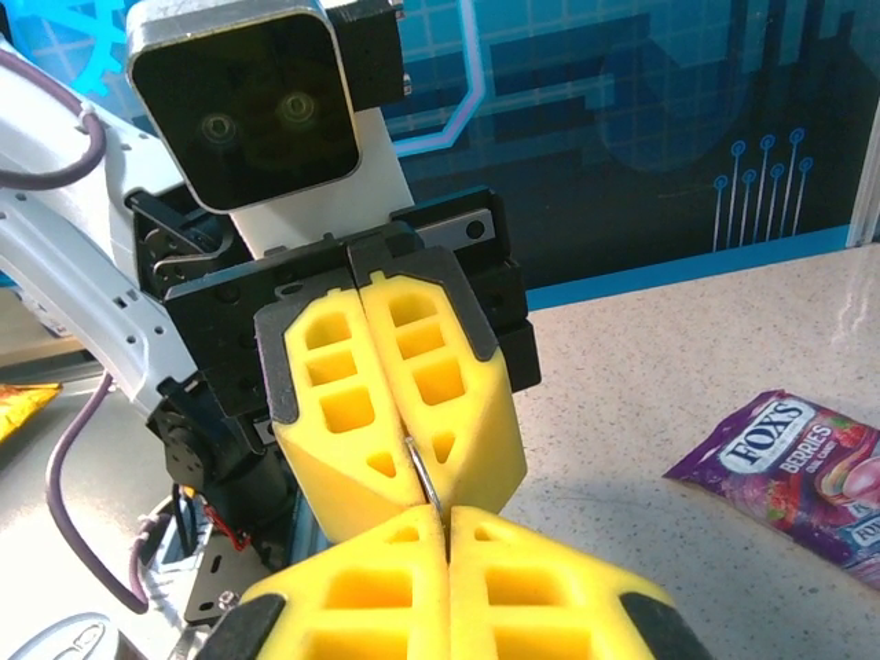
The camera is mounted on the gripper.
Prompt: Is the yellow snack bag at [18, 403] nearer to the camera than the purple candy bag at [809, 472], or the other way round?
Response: the purple candy bag

